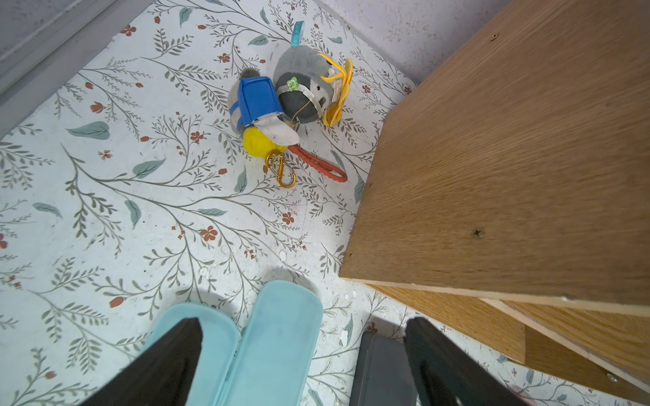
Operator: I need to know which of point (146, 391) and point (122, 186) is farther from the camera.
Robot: Point (122, 186)
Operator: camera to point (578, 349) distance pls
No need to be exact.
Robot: Around 6 inches
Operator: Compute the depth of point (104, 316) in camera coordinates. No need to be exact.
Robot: Around 8 inches
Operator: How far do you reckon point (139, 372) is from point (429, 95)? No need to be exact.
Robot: Around 13 inches
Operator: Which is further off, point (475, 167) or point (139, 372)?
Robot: Point (475, 167)
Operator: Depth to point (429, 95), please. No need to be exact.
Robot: Around 11 inches
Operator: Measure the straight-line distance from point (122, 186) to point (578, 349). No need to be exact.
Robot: Around 15 inches
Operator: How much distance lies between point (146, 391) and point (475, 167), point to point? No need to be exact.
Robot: Around 8 inches
